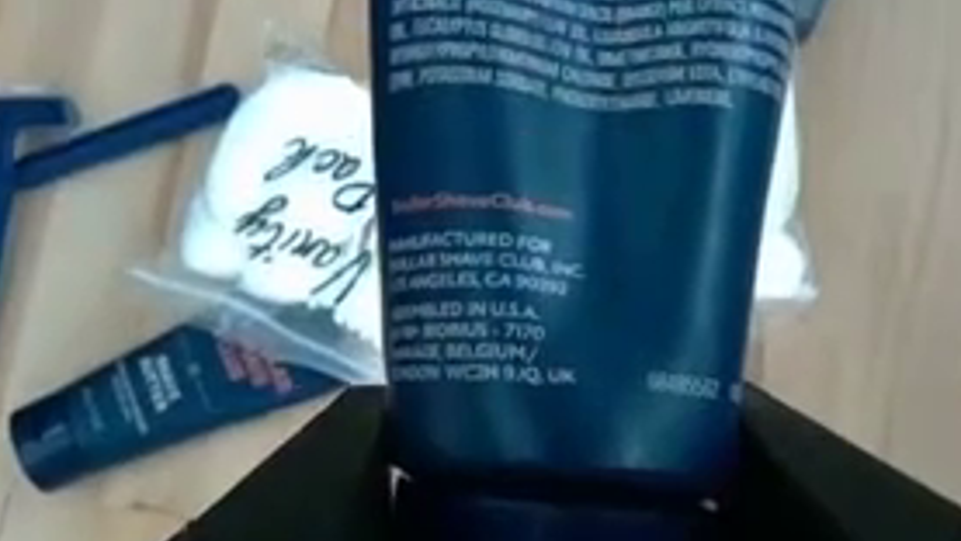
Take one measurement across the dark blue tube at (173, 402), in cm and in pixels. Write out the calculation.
Real span ~ 3.2 cm
Edge pixels: (152, 340), (186, 438)
Span in the image = sqrt((186 - 152)**2 + (438 - 340)**2) = 104 px
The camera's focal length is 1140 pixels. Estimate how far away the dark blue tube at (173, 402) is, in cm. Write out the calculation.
Depth = focal length * real span / span in the image = 1140 * 3.2 / 104 = 35.1 cm
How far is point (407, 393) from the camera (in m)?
0.088
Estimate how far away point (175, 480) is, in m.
0.353
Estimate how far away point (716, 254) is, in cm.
8.8
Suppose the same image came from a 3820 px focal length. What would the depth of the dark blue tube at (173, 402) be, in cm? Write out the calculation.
Depth = focal length * real span / span in the image = 3820 * 3.2 / 104 = 117.5 cm
